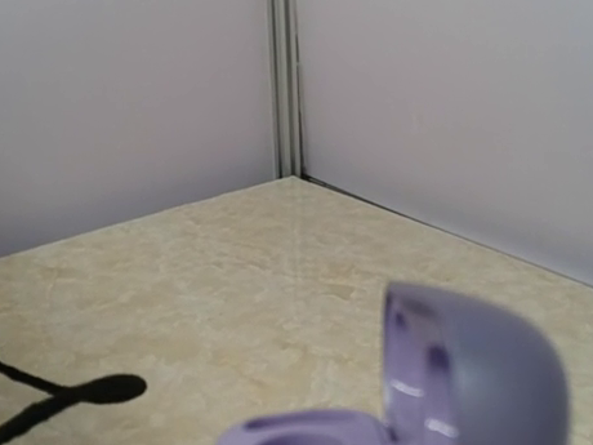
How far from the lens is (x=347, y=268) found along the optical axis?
0.691 metres

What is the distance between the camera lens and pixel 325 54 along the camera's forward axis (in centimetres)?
93.3

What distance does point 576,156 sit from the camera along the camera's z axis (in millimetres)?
651

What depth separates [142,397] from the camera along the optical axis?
49.2 cm

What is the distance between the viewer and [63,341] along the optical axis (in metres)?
0.575

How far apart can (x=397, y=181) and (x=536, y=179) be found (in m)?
0.220

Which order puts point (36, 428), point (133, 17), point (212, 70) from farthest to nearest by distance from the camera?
point (212, 70), point (133, 17), point (36, 428)

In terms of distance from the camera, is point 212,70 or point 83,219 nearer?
point 83,219

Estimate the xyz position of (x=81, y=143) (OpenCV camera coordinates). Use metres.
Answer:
(-0.280, -0.104, 0.835)

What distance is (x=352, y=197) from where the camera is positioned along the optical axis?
3.121 ft

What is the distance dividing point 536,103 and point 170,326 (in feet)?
1.447

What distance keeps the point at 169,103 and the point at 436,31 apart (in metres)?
0.375

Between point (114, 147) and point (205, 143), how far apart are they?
144 millimetres

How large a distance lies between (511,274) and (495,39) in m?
0.257

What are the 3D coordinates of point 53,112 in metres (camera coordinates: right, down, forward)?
(-0.307, -0.140, 0.799)

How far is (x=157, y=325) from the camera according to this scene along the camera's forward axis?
59.5cm

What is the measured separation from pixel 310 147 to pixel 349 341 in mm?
516

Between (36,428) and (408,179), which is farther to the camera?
(408,179)

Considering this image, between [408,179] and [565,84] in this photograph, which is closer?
[565,84]

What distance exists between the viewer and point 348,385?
0.500 m

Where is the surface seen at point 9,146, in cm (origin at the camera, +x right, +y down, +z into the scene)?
(-35.5, -9.6, 77.6)

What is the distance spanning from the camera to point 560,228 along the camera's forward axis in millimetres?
690

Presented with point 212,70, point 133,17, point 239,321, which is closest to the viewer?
point 239,321
